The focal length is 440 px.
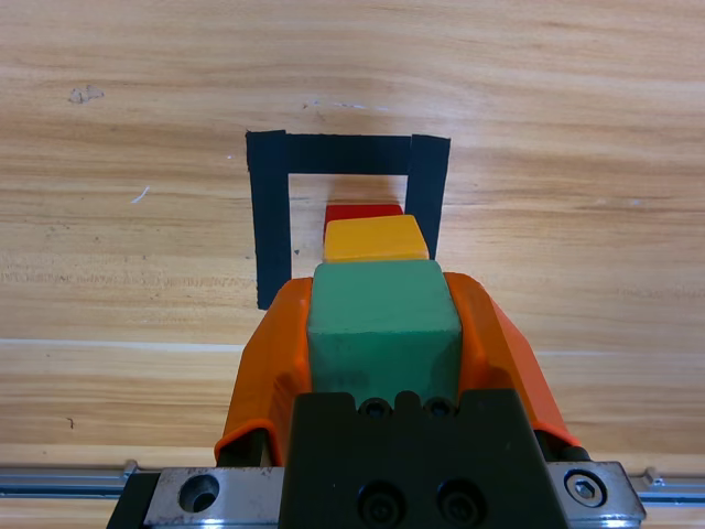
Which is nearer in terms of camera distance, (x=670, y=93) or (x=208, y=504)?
(x=208, y=504)

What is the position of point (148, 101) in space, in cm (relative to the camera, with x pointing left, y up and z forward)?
(9.9, 8.1, 20.9)

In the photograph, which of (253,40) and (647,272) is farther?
(647,272)

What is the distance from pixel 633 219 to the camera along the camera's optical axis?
23.8cm

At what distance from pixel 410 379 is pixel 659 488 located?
0.326m

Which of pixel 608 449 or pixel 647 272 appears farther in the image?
pixel 608 449

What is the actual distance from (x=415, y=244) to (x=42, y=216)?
209 millimetres

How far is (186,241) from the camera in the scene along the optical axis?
0.242 m

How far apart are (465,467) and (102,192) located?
0.232m

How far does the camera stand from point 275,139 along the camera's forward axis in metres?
0.218

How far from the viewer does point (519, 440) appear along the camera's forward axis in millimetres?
71

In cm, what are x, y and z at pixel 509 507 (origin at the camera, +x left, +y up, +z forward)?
(-2.3, -3.4, 6.1)

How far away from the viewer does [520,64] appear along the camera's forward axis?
0.203m

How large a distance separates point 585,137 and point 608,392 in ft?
0.588

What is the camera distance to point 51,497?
31.2 cm

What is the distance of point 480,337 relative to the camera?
10.7cm

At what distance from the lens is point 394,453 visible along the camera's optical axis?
70mm

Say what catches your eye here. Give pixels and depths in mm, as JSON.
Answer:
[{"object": "green cube", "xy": [382, 322], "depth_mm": 116}]
